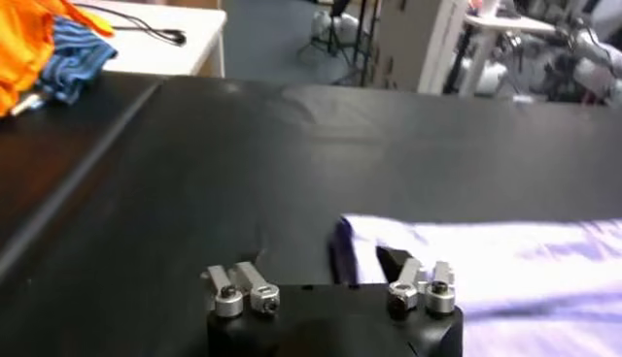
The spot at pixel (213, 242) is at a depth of 0.300 m.
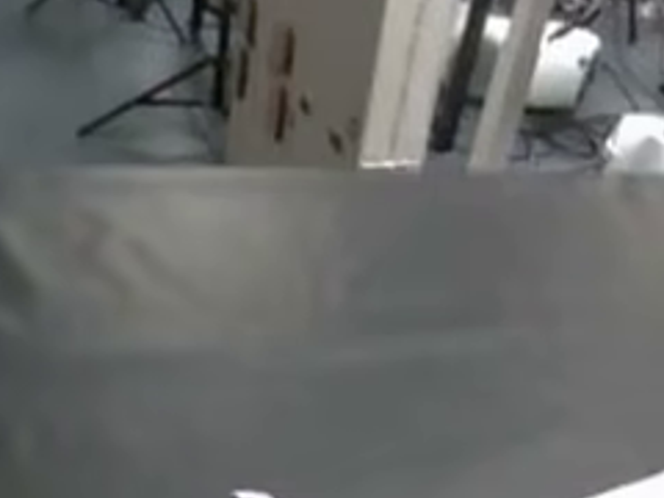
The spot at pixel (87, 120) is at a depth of 2.540 m.
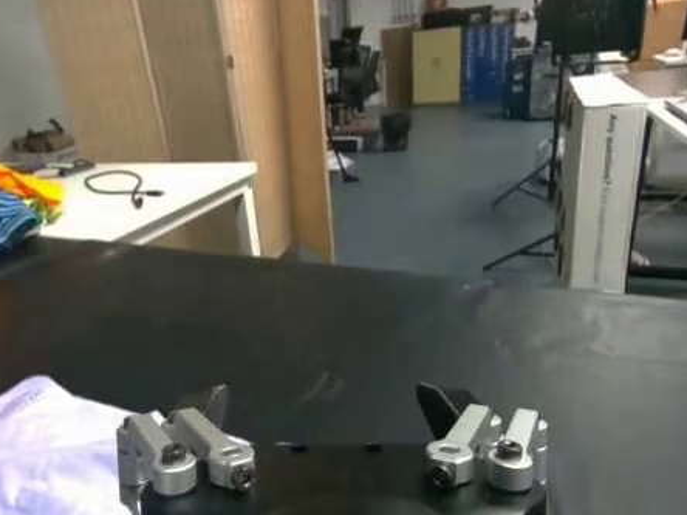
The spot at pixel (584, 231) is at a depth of 1.204 m.
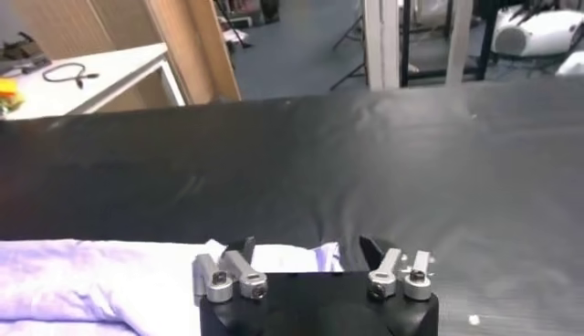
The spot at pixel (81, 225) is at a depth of 0.379 m.
